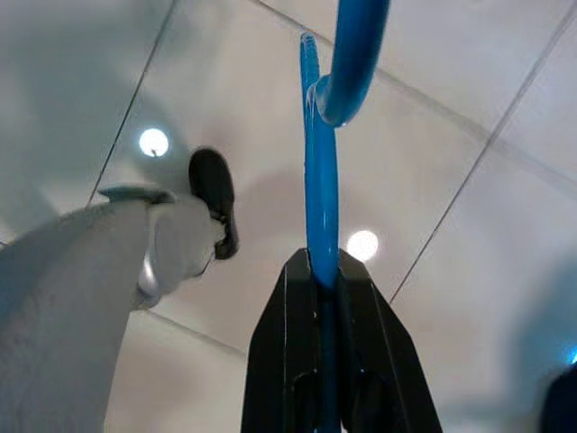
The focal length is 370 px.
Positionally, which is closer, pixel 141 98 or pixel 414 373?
pixel 414 373

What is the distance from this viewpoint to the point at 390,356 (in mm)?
68

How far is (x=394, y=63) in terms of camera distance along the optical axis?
1.912ft

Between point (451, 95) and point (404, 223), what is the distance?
22.5cm

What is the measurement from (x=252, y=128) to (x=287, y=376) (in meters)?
0.574

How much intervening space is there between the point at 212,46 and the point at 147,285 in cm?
44.7

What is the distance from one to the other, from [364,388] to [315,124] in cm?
5.9

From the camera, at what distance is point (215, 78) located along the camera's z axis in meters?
0.596

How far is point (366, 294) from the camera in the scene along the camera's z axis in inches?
3.17

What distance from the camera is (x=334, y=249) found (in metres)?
0.087

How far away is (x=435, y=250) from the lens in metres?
0.650

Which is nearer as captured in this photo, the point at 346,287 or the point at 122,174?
the point at 346,287

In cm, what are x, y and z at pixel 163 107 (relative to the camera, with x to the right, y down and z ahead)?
(-20.9, -17.3, 60.9)

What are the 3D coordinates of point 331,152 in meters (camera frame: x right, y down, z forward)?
(0.010, -0.014, 0.089)

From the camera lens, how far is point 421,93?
0.592m

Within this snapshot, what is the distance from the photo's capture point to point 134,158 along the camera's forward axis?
62.6 cm

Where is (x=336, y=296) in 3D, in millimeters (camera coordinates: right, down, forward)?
(11, 20, 84)

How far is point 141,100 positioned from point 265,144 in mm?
219

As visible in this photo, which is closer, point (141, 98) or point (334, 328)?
point (334, 328)

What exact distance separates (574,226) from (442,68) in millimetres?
368

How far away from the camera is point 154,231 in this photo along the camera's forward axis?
0.904ft
